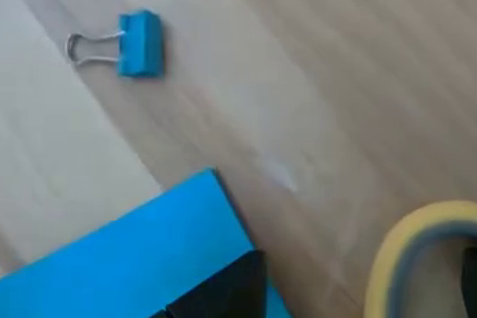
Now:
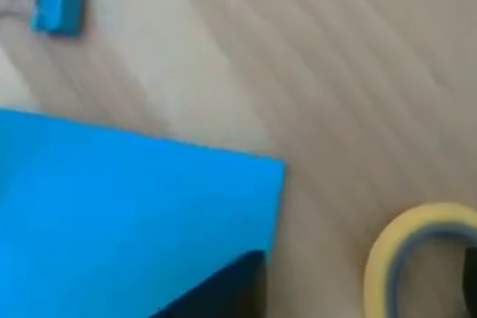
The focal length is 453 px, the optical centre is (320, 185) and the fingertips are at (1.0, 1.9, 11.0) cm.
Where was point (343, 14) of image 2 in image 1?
[423, 16]
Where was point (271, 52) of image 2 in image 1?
[349, 64]
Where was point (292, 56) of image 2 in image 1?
[371, 65]
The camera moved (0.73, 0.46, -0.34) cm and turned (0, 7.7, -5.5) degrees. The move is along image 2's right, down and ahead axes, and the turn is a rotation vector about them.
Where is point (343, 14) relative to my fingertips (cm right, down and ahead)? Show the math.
Same point in image 1: (423, 16)
Lens distortion: small
With the camera's turn undone = (423, 16) rotated by (0, -7.7, 5.5) degrees = (376, 27)
Shift in x = 376 − 343 = 33 px
Pixels from centre = 376 − 320 = 56 px
Depth = (focal length × move right − pixels from centre × move ahead) ÷ shift = (453 × 0.73 − 56 × (-0.34)) ÷ 33 = (330.69 − (-19.04)) ÷ 33 = 349.73 ÷ 33 = 10.6 cm
Right of the camera = (x − centre x) × depth ÷ focal length = (343 − 320) × 10.6 ÷ 453 = 0.5 cm
Down from the camera = (y − centre y) × depth ÷ focal length = (14 − 185) × 10.6 ÷ 453 = -4.0 cm
Offset = (right, down, depth) − fingertips = (0.5, -4.0, 10.6) − (1.0, 1.9, 11.0) = (-0.5, -5.9, -0.4) cm
Between the fingers? no
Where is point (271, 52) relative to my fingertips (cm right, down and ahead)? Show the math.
Same point in image 1: (349, 64)
Lens distortion: small
With the camera's turn undone = (349, 64) rotated by (0, -7.7, 5.5) degrees = (300, 65)
Shift in x = 300 − 271 = 29 px
Pixels from centre = 300 − 320 = -20 px
Depth = (focal length × move right − pixels from centre × move ahead) ÷ shift = (453 × 0.73 − (-20) × (-0.34)) ÷ 29 = (330.69 − 6.8) ÷ 29 = 323.89 ÷ 29 = 11.2 cm
Right of the camera = (x − centre x) × depth ÷ focal length = (271 − 320) × 11.2 ÷ 453 = -1.2 cm
Down from the camera = (y − centre y) × depth ÷ focal length = (52 − 185) × 11.2 ÷ 453 = -3.3 cm
Offset = (right, down, depth) − fingertips = (-1.2, -3.3, 11.2) − (1.0, 1.9, 11.0) = (-2.2, -5.2, 0.2) cm
Between the fingers? no
